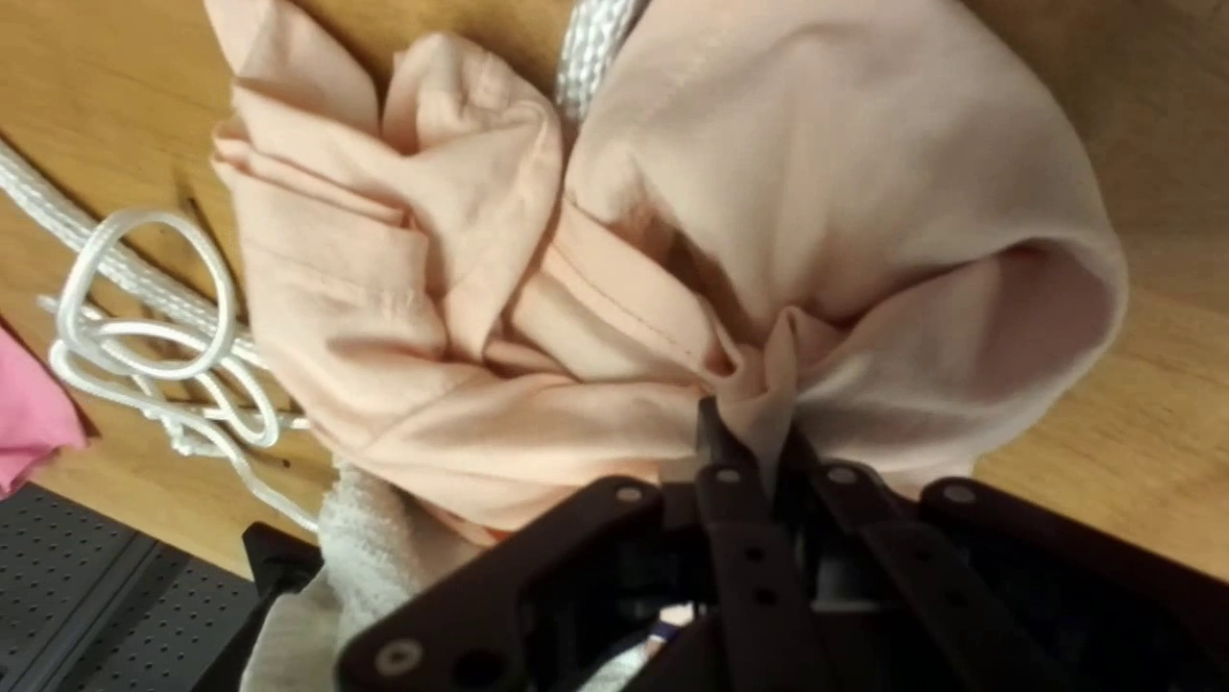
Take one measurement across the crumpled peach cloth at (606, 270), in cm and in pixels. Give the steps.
True span ≈ 20.5 cm
Edge pixels: (246, 270), (1124, 270)
Span in the image = 1124 − 246 = 878 px
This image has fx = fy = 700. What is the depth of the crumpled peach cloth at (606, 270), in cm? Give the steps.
Depth = focal length × true span / span in the image = 700 × 20.5 / 878 = 16.3 cm
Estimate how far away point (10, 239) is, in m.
0.31
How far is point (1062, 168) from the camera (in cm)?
14.0
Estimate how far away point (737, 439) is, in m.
0.14
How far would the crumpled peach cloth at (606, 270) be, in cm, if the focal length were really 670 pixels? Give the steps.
Depth = focal length × true span / span in the image = 670 × 20.5 / 878 = 15.6 cm
